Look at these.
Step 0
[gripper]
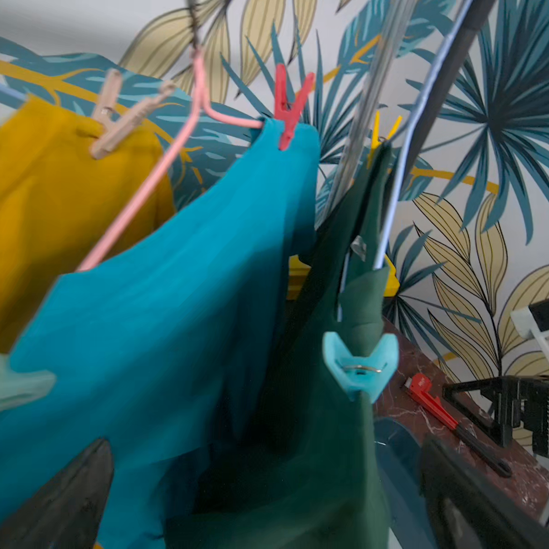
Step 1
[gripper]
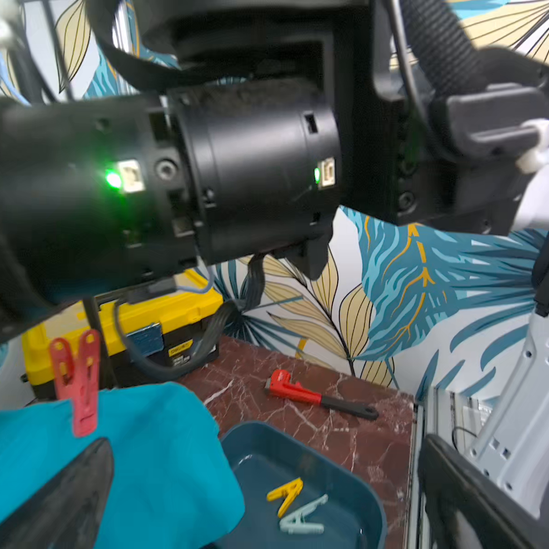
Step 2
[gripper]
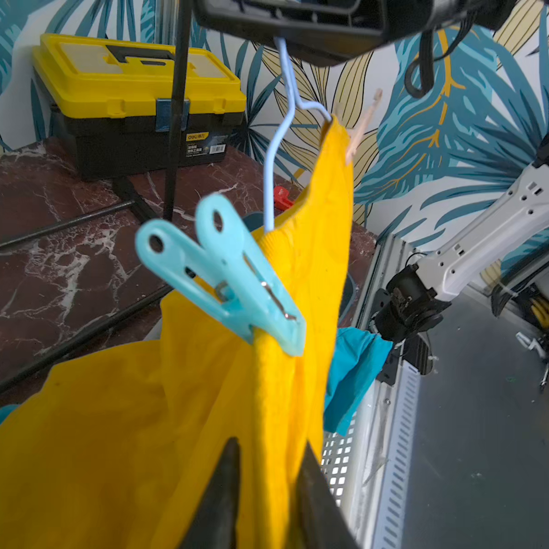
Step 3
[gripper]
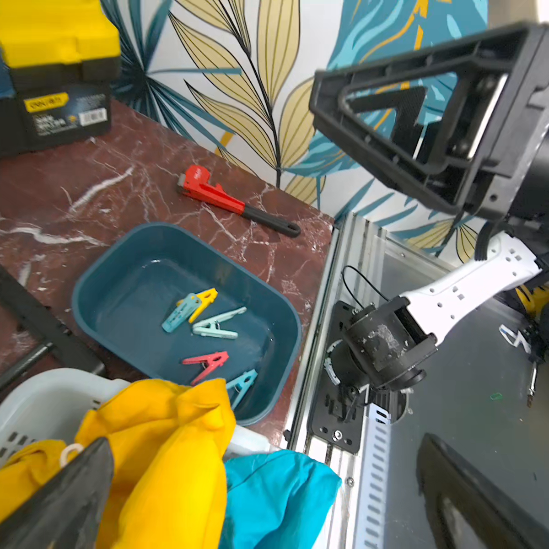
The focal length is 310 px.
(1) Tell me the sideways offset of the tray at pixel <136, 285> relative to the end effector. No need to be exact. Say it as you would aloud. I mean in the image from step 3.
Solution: left seventeen centimetres
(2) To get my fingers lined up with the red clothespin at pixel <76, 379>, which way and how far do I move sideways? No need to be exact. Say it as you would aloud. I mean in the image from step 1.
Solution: left eleven centimetres
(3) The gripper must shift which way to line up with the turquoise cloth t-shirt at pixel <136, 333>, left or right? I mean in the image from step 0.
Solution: left
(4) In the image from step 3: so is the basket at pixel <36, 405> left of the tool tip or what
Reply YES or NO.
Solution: YES
